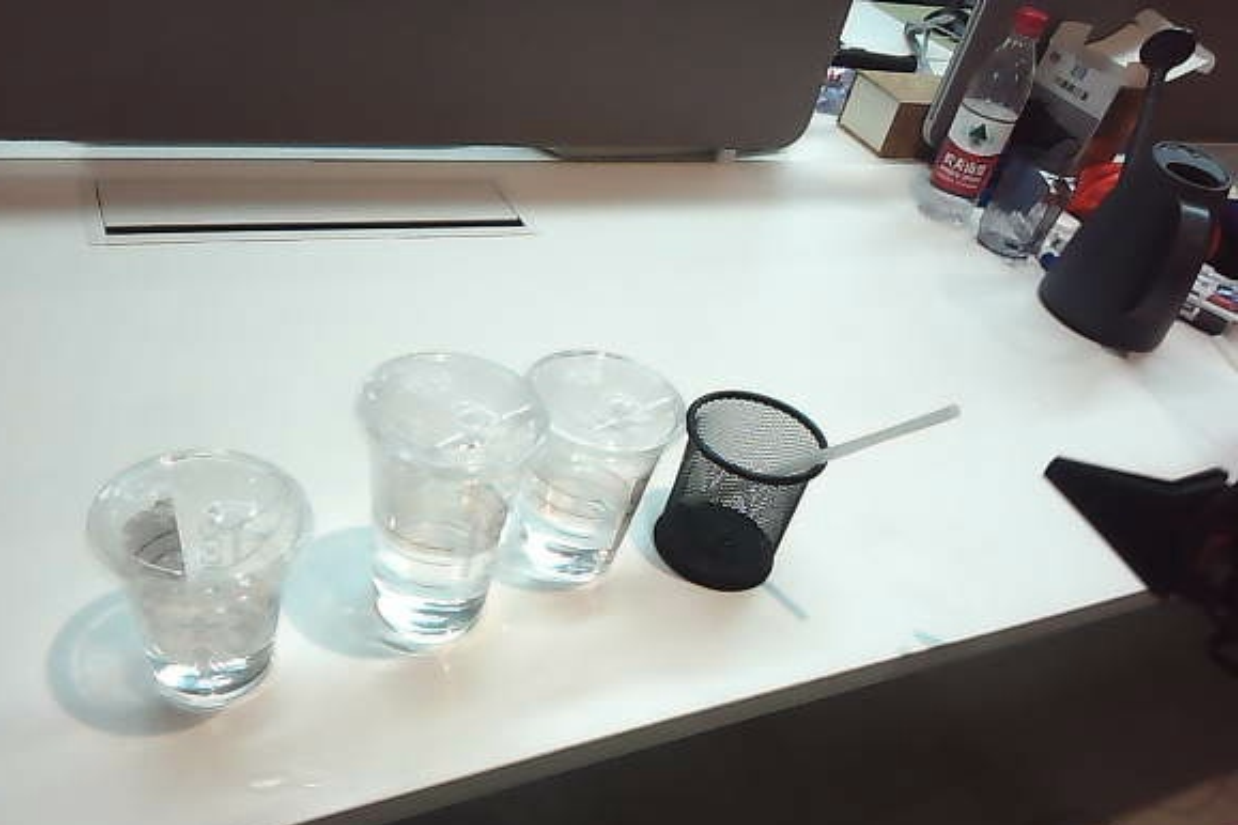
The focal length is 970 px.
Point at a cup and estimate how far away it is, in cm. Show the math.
Pixel: (199, 533)
Endpoints: (168, 455), (266, 668)
Apparent span = sqrt((266 - 168)^2 + (668 - 455)^2) = 234 px
Real span ≈ 12.1 cm
Distance = focal length * real span / apparent span = 970 * 12.1 / 234 = 50.2 cm
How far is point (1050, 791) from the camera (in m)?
1.492
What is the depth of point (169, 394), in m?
0.674
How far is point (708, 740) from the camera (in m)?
1.441
